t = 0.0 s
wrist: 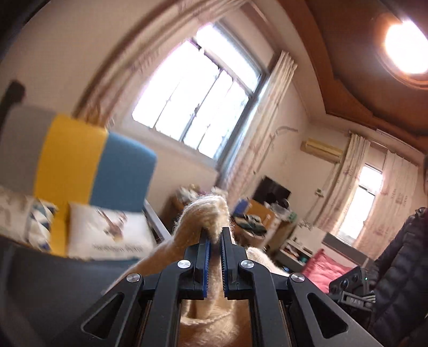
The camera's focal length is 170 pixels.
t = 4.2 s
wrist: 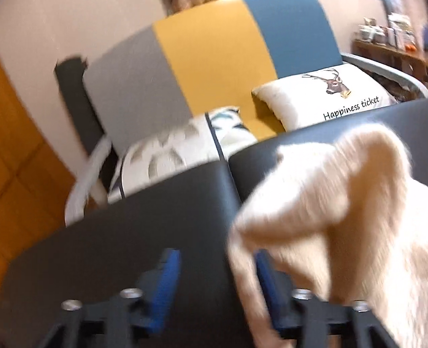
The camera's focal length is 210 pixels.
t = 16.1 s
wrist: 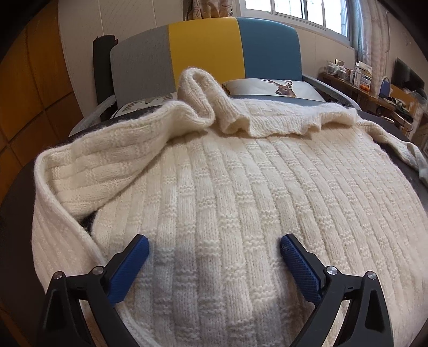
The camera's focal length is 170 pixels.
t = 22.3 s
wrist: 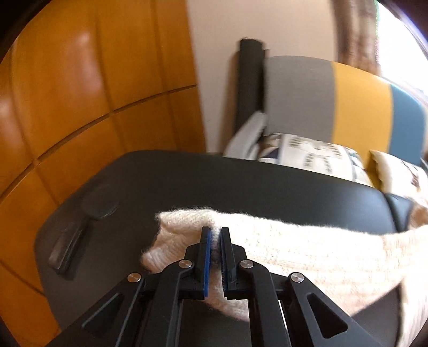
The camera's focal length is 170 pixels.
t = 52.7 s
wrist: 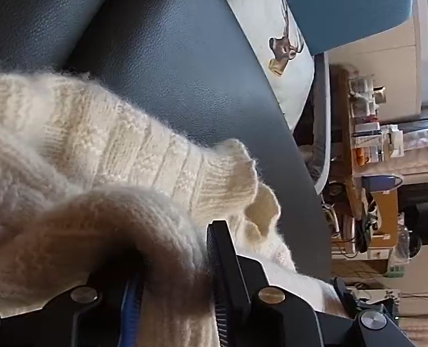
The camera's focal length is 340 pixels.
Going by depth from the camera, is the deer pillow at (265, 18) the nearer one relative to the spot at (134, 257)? No
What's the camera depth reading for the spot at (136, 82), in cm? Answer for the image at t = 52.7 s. 20 cm
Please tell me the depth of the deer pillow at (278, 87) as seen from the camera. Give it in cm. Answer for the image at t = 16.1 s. 61 cm
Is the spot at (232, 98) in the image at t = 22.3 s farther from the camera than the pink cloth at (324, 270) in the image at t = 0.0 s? No
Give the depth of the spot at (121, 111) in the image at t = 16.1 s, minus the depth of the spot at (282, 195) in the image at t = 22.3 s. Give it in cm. 33 cm
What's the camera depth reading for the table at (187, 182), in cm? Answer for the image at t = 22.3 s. 34 cm
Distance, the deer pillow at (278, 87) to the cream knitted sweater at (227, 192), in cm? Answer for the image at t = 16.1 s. 72 cm
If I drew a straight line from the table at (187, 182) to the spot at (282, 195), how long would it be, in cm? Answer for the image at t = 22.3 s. 19 cm
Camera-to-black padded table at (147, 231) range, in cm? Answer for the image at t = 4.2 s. 27 cm
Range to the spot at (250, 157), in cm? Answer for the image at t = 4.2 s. 32 cm
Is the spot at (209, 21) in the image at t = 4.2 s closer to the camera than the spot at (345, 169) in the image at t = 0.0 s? Yes
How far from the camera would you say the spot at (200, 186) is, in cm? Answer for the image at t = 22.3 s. 33 cm
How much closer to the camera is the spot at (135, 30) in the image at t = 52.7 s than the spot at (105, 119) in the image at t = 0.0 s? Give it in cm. 63 cm
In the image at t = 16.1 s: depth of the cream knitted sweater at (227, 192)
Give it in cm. 13 cm
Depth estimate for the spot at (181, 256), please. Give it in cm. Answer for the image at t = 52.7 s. 10 cm
